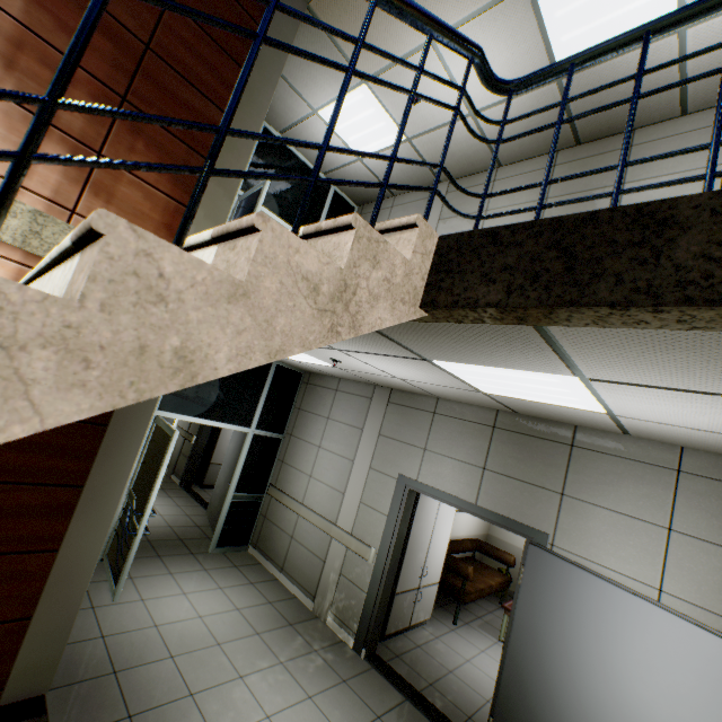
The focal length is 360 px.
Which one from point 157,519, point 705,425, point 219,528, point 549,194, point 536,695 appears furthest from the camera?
point 157,519

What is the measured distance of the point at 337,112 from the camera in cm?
111

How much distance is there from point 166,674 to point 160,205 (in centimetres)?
423

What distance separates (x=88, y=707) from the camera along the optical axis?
283 centimetres

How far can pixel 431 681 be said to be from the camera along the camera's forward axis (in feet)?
14.1

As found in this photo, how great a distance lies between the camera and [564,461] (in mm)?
3637

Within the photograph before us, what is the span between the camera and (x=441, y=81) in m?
1.47

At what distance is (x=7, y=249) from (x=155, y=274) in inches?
107

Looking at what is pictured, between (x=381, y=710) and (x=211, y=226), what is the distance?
5.08 meters

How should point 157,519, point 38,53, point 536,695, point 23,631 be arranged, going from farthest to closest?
point 157,519, point 536,695, point 23,631, point 38,53

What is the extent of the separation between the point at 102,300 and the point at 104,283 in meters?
0.03

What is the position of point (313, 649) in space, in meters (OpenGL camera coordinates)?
(-0.57, -3.41, -4.27)

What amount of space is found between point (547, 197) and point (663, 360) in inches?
160

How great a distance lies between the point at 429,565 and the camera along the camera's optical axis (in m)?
5.42

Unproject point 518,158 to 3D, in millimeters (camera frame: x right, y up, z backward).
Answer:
(2193, 2822, -5031)

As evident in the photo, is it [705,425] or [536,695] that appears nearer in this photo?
[705,425]

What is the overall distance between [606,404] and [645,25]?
1985 millimetres

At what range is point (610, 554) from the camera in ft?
10.5

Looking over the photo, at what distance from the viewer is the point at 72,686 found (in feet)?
9.71

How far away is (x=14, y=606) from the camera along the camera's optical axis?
105 inches

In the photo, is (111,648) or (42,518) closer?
(42,518)

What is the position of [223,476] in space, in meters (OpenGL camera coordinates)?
(-2.70, -2.28, -7.11)

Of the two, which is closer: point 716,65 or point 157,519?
point 716,65
